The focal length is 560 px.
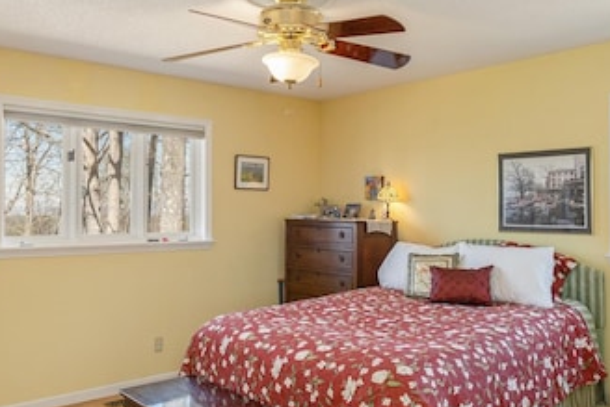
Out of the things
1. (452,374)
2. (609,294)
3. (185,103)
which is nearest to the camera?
(452,374)

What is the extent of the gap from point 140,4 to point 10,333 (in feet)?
7.61

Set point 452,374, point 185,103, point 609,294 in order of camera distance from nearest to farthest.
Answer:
point 452,374 < point 609,294 < point 185,103

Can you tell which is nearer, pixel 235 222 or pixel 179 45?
pixel 179 45

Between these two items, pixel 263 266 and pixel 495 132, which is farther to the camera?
pixel 263 266

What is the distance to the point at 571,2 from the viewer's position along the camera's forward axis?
2904 millimetres

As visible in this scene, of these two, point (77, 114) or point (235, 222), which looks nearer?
point (77, 114)

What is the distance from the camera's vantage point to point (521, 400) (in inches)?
102

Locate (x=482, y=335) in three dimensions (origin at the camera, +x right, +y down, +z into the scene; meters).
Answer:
(0.86, 0.64, 2.68)

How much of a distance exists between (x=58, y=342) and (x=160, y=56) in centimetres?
212

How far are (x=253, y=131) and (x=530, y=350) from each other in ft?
9.99

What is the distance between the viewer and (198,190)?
470 cm

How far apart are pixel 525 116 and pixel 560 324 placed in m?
1.54

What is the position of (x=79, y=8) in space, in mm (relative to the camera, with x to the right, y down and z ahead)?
(-1190, -1020, 3016)

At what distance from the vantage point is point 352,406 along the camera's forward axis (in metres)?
2.17

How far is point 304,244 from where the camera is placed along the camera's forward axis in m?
4.86

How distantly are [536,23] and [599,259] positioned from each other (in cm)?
153

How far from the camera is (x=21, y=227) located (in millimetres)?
3862

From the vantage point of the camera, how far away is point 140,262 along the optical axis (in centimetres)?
430

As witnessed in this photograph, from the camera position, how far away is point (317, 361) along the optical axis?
237cm

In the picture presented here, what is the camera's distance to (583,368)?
317 cm

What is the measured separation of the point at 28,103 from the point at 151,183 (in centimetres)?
105

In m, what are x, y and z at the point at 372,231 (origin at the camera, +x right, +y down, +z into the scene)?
(0.55, 0.24, 4.57)
